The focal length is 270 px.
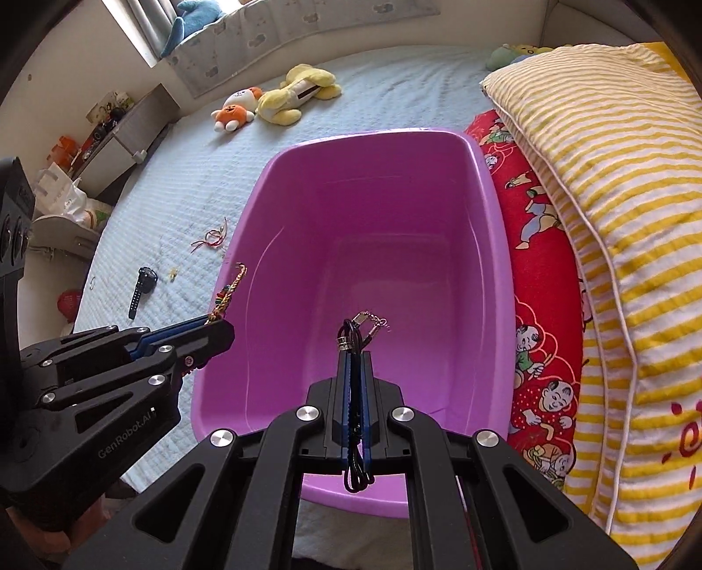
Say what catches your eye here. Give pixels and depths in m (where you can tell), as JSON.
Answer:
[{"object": "silver chain", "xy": [360, 329]}, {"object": "bin", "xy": [373, 136], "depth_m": 0.268}]

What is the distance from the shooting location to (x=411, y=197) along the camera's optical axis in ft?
1.120

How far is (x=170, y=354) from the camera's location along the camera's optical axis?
9.6 cm

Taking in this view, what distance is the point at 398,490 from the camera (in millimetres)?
154

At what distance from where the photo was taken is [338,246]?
0.445 meters

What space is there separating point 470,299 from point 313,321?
0.232 metres

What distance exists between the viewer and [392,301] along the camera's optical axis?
0.389 metres

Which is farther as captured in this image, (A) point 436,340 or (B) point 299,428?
(A) point 436,340

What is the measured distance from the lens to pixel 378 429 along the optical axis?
0.075 meters

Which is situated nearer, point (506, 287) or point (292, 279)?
point (506, 287)

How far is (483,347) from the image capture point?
0.196m

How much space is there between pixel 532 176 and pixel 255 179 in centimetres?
57.2

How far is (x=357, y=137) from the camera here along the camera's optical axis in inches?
10.72

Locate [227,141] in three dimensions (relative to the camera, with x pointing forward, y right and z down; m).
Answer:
(0.679, -0.394, -0.498)

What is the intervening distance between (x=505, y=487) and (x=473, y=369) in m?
0.192

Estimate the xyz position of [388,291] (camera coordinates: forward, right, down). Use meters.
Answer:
(0.396, 0.052, -0.011)

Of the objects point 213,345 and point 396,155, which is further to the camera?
point 396,155

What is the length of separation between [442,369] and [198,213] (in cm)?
64.2
